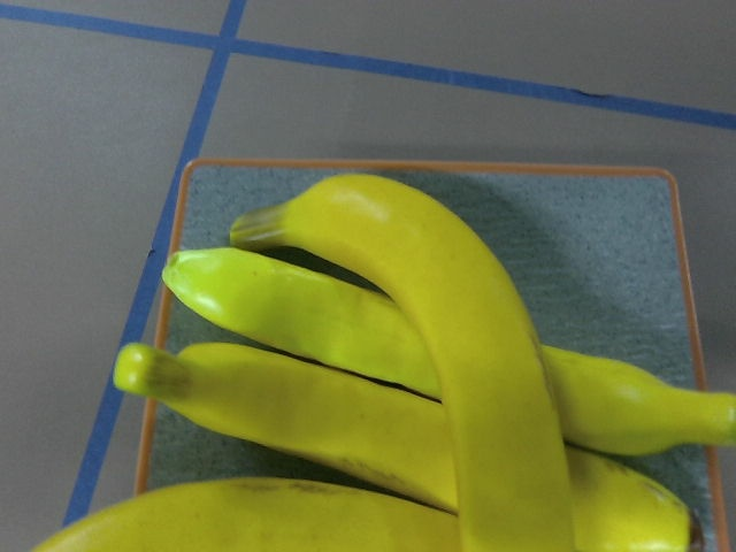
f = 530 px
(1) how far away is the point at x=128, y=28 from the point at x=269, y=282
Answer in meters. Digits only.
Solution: 0.232
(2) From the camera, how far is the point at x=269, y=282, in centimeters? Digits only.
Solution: 19.1
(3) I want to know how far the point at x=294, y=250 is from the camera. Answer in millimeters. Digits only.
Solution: 212
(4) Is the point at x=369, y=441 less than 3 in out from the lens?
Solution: no
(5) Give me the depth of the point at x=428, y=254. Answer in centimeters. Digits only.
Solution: 17.3
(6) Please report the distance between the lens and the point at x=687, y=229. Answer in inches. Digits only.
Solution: 11.2
